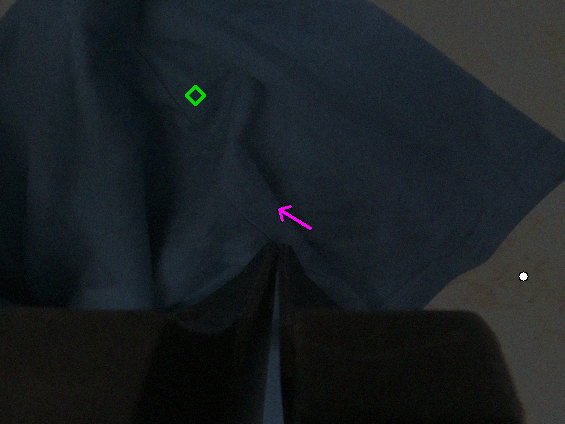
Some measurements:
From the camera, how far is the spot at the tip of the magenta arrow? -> approximately 0.150m
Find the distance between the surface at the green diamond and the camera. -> approximately 0.140m
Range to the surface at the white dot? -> approximately 0.187m
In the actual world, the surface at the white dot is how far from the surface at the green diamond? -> approximately 0.191m
